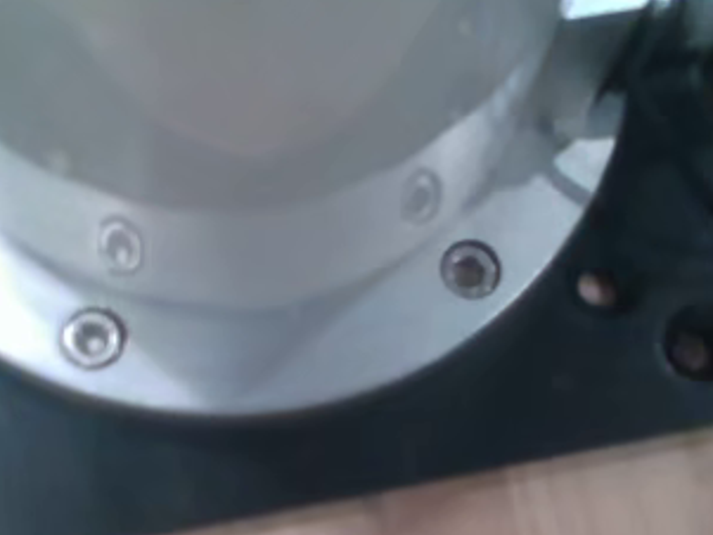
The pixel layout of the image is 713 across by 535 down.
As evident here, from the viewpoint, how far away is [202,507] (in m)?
0.21

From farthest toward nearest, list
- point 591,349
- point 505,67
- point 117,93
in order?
point 591,349 → point 505,67 → point 117,93

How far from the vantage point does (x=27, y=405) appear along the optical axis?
21.0 centimetres

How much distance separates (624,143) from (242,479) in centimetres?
7.9

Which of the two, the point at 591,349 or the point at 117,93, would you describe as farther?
the point at 591,349

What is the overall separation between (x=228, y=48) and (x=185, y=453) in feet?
0.29

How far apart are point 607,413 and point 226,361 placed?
59mm

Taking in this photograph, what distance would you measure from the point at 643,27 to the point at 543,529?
7.4 centimetres

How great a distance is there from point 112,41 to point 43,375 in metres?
0.08

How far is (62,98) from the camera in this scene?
0.489 ft

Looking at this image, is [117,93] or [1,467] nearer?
[117,93]

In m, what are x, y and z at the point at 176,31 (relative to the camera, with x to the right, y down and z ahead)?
(-0.016, -0.021, 0.134)

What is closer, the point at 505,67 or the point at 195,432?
the point at 505,67

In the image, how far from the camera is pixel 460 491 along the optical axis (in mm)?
215

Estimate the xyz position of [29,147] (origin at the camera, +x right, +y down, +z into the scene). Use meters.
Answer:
(-0.037, -0.013, 0.166)

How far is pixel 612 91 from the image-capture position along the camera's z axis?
21.3 centimetres

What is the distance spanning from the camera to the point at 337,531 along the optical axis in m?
0.21

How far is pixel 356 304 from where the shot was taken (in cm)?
20.5

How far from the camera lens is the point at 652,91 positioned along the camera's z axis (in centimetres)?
22.9

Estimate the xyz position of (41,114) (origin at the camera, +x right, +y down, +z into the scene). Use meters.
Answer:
(-0.033, -0.016, 0.154)

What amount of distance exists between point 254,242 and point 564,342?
53mm

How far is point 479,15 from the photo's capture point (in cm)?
15.2

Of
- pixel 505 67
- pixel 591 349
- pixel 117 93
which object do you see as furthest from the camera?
pixel 591 349
